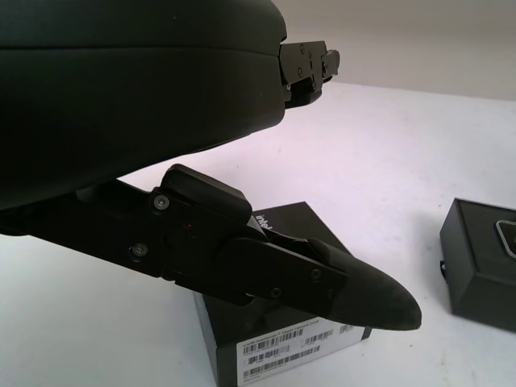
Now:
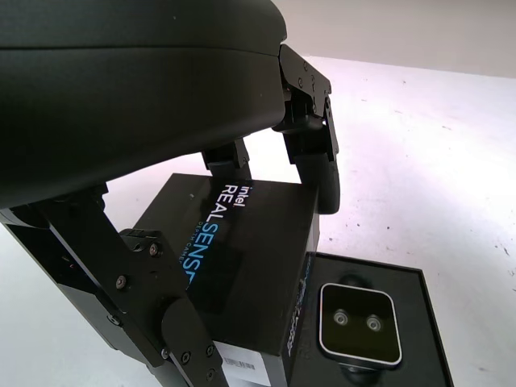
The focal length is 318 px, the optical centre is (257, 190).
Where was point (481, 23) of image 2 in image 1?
out of view
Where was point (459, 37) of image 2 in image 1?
out of view
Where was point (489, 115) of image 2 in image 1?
out of view
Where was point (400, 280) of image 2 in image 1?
out of view
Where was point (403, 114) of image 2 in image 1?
out of view
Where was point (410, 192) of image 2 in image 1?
out of view
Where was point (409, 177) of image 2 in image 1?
out of view
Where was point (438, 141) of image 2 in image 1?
out of view
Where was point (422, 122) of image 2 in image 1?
out of view
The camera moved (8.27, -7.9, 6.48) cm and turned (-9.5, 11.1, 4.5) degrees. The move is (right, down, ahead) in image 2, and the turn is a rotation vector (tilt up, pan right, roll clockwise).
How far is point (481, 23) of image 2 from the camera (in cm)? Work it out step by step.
Match in image 1: out of view, so can't triangulate
Estimated depth ≈ 49.5 cm
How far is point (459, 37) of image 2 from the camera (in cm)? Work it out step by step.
Match in image 1: out of view, so can't triangulate
Estimated depth ≈ 51.2 cm
